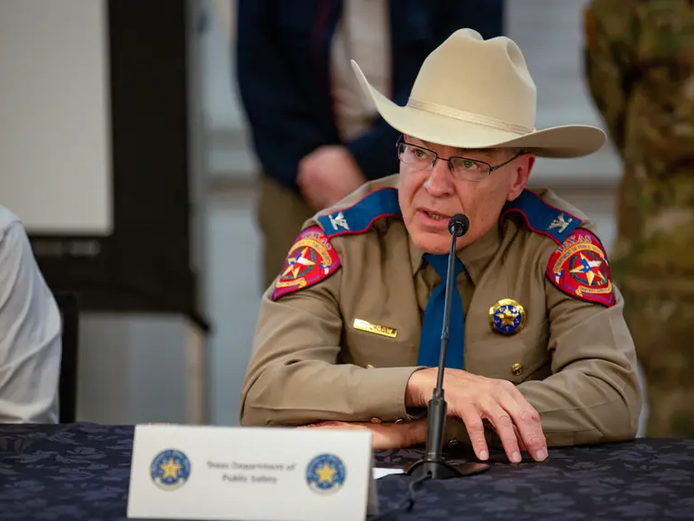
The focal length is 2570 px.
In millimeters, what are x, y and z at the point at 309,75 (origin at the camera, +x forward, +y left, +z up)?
(7461, 110, 538)

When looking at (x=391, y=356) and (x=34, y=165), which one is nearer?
(x=391, y=356)

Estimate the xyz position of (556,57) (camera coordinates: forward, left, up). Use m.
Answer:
(10.09, -0.82, 0.80)

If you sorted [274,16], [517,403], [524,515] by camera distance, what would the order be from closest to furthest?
1. [524,515]
2. [517,403]
3. [274,16]

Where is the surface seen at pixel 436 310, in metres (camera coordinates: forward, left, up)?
(4.89, -0.17, -0.09)

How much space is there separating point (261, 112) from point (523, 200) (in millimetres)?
2486

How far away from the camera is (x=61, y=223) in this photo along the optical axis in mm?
8501

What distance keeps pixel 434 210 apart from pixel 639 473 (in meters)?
0.95

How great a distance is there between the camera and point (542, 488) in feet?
12.3

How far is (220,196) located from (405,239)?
18.0 feet

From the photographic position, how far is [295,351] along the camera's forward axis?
185 inches

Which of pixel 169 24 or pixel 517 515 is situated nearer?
pixel 517 515

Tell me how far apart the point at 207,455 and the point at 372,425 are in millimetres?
1077

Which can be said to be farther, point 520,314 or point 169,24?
point 169,24

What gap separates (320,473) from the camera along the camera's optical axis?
10.9 feet

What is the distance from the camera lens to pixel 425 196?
15.7 ft

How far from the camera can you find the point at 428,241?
15.8 feet

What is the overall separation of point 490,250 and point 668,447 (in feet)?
2.46

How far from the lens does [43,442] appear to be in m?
4.35

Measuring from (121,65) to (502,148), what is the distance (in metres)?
3.58

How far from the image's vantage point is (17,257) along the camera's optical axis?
5.39 m

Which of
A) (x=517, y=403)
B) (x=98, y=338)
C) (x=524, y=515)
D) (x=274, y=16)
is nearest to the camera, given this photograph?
(x=524, y=515)

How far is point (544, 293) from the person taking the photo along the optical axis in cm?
491
